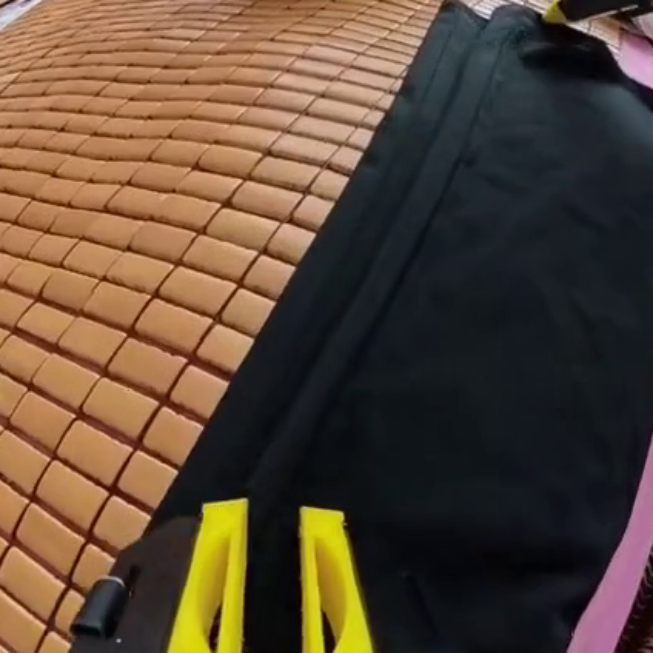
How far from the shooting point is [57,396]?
234 mm

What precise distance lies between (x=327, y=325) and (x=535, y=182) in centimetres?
19.7

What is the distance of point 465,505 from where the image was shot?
0.611ft

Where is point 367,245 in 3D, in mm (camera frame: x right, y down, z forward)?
(24, -49, 269)

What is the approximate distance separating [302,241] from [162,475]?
165mm

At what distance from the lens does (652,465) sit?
9.09 inches

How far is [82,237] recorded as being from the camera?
300mm

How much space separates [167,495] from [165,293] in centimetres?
12.7

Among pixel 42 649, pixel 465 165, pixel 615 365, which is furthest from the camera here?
pixel 465 165

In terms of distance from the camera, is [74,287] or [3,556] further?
[74,287]

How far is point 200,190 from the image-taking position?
31.1cm

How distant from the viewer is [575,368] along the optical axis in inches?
9.08

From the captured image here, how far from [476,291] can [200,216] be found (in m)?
0.182

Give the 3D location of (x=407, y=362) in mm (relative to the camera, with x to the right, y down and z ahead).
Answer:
(42, 18, 228)

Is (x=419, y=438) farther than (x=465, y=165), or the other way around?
(x=465, y=165)

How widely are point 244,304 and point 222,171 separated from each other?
0.122m

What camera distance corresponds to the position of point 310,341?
0.770 ft

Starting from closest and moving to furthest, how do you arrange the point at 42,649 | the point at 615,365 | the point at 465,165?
1. the point at 42,649
2. the point at 615,365
3. the point at 465,165

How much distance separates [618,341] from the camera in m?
0.242

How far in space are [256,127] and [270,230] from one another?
11.6cm

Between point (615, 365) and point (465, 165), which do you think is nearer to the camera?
point (615, 365)

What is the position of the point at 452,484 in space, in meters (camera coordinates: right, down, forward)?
(0.061, 0.071, 0.194)

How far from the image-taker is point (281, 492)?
0.631 ft
